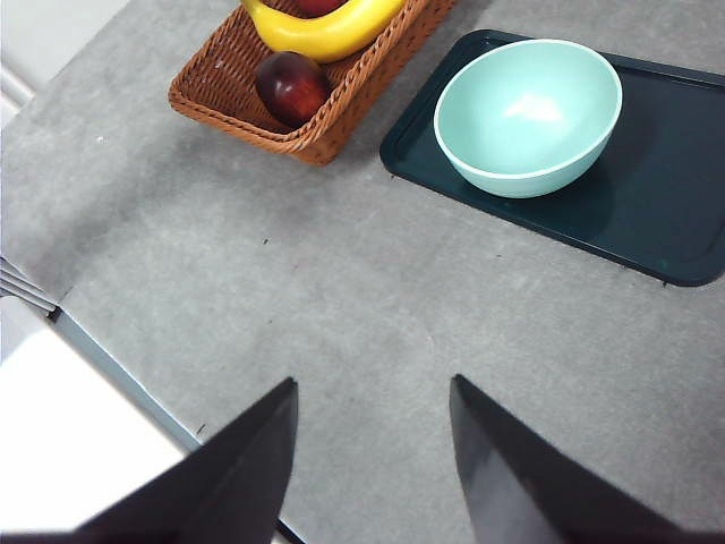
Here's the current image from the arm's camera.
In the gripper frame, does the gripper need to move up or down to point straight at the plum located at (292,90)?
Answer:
up
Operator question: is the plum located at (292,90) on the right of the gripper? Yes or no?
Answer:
No.
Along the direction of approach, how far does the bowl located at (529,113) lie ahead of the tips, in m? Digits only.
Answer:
0.307
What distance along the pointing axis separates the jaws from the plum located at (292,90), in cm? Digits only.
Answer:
35.8
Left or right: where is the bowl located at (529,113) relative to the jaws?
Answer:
right
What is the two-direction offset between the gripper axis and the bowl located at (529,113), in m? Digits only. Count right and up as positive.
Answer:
0.121, 0.042
